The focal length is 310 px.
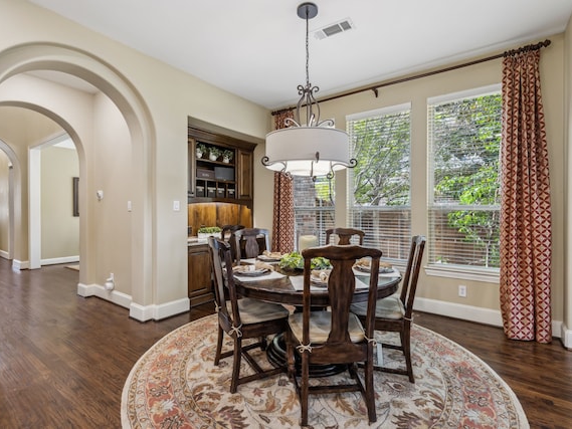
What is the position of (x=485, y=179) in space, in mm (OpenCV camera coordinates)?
(2130, -376, 3369)

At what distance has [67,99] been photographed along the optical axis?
159 inches

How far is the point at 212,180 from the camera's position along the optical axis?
4.59m

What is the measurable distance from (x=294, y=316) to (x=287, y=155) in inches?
45.5

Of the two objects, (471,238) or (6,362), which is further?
(471,238)

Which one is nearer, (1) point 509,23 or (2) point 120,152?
(1) point 509,23

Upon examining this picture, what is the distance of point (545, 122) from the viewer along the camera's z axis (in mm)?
3006

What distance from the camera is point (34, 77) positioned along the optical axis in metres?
3.73

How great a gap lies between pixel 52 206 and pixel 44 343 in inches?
213

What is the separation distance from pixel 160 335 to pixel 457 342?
282 centimetres

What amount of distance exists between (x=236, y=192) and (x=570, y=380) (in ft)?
13.9

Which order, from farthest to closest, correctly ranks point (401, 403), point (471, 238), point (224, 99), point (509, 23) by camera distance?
point (224, 99) > point (471, 238) > point (509, 23) > point (401, 403)

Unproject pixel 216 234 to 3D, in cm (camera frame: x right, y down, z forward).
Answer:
(-101, 29, 447)

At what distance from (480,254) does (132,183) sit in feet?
13.4

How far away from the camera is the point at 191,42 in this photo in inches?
122

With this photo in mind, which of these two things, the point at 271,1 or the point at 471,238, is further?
the point at 471,238

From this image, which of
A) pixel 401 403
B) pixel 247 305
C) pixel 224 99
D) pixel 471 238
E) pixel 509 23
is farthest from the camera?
pixel 224 99

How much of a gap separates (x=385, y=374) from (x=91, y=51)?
374cm

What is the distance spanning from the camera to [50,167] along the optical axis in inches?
275

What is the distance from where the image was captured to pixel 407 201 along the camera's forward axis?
3853 mm

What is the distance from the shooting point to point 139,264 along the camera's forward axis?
11.4 feet

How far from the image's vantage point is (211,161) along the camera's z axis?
15.0 feet

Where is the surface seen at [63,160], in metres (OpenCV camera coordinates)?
(-5.24, -1.28, 7.22)
